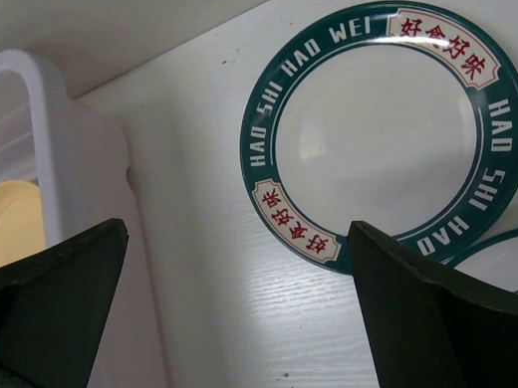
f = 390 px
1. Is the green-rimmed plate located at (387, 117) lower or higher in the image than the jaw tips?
Higher
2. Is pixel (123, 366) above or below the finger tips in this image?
Below
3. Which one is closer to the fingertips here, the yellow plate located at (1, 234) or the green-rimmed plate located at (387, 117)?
The green-rimmed plate
